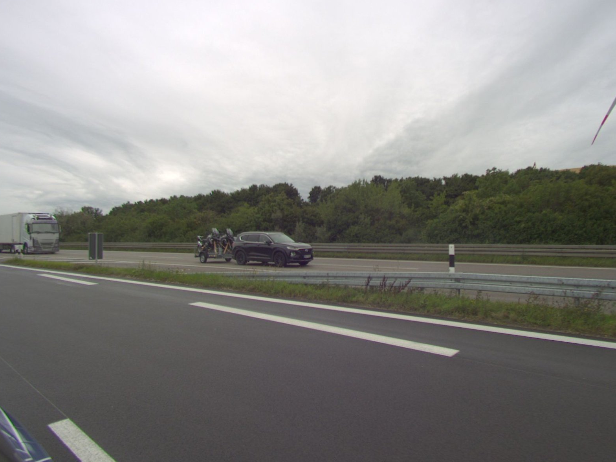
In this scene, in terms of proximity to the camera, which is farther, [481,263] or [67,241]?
[67,241]

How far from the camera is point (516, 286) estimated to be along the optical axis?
22.2ft

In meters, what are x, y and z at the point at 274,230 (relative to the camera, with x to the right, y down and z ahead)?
(-2.86, -0.01, 33.87)

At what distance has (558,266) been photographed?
16.9 meters

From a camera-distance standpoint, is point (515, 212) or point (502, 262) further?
point (515, 212)

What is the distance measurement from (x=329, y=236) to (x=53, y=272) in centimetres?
1728

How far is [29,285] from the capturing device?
13.2 m

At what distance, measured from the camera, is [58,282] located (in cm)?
1392

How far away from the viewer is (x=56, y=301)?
9655 mm

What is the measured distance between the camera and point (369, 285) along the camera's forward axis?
8.62 metres

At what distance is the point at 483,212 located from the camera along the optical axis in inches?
910

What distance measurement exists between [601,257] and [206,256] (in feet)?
63.8

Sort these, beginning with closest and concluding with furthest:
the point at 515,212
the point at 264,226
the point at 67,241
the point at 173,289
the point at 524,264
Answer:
the point at 173,289 → the point at 524,264 → the point at 515,212 → the point at 264,226 → the point at 67,241

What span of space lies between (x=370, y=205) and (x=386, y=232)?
733 centimetres

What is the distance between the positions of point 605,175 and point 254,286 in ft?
185

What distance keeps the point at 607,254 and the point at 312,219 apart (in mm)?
20174

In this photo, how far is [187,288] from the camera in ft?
37.4

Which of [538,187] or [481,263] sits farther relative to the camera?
[538,187]

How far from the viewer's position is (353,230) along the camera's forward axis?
27873 mm

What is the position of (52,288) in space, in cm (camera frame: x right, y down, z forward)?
(-762, 169, 1200)

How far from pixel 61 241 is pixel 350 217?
5187 centimetres

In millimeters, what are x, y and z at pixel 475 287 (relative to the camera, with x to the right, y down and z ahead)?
(3118, 1019, 7152)

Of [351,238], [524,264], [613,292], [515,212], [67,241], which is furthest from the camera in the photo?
[67,241]
